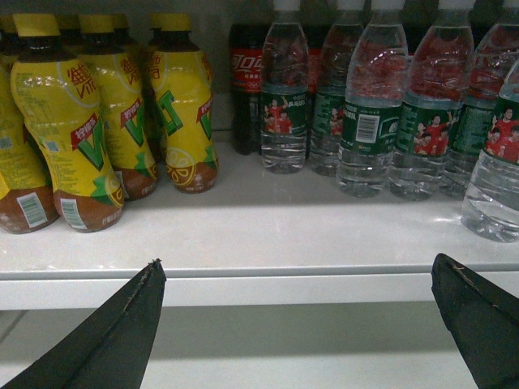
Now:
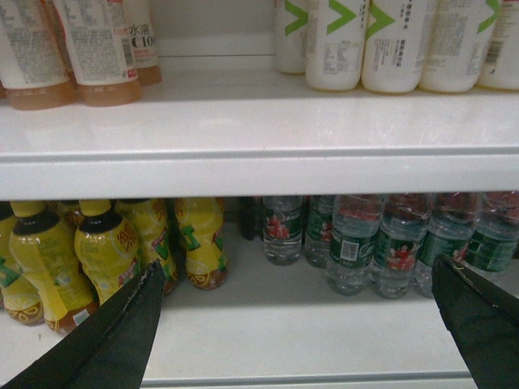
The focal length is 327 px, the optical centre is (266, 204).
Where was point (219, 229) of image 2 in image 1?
[205, 105]
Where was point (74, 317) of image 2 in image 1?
[19, 199]
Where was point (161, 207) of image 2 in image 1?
[133, 68]
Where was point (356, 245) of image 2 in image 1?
[376, 119]
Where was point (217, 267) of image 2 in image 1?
[204, 159]
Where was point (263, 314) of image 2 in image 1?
[261, 214]
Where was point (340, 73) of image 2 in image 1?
out of view
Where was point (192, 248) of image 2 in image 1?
[173, 129]
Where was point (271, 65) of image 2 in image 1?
out of view
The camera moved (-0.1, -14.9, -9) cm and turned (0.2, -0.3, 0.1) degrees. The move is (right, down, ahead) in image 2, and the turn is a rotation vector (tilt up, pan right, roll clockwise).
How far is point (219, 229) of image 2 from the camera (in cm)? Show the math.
Match in image 1: (205, 105)
Lens distortion: small
With the camera's turn undone = (205, 105) rotated by (-0.2, 0.3, -0.1) degrees = (207, 106)
Parallax in y = 106 - 229 = -123 px
Pixels from centre = 106 - 204 = -98 px
Depth = (focal length * move down - pixels from centre * move ahead) / parallax = (327 * (-14.9) - (-98) * (-9)) / (-123) = (-4872.3 - 882) / (-123) = -5754.3 / (-123) = 46.8 cm
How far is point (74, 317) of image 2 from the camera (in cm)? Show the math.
Match in image 1: (19, 199)
Lens distortion: small
With the camera's turn undone = (19, 199) rotated by (-0.2, 0.3, -0.1) degrees = (22, 201)
Parallax in y = 201 - 317 = -116 px
Pixels from centre = 201 - 204 = -3 px
Depth = (focal length * move down - pixels from centre * move ahead) / parallax = (327 * (-14.9) - (-3) * (-9)) / (-116) = (-4872.3 - 27) / (-116) = -4899.3 / (-116) = 42.2 cm
